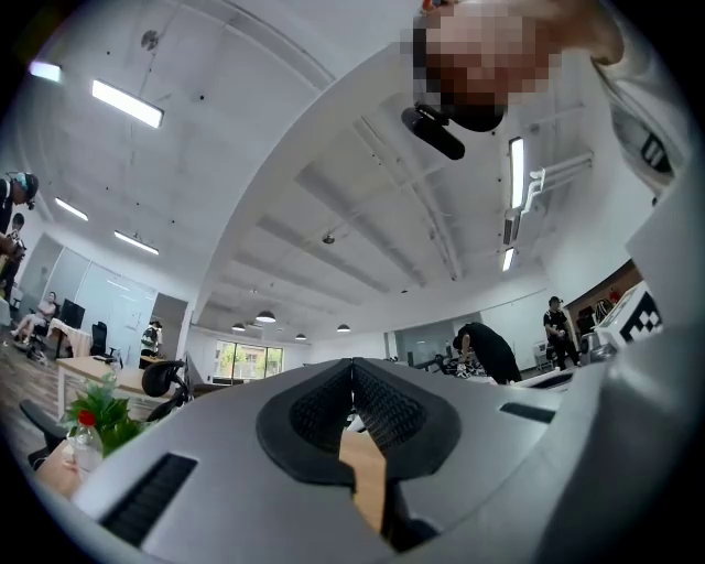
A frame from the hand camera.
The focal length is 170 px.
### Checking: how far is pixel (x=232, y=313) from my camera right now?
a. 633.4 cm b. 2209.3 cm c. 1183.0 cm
a.

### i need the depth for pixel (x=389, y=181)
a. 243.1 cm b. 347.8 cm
a.

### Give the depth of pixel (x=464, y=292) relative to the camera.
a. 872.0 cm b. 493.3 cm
b.

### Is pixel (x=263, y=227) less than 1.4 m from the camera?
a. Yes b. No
b.

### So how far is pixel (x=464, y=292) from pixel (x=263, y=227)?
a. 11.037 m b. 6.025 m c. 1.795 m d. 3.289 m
b.

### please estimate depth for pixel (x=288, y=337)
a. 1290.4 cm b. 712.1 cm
b.

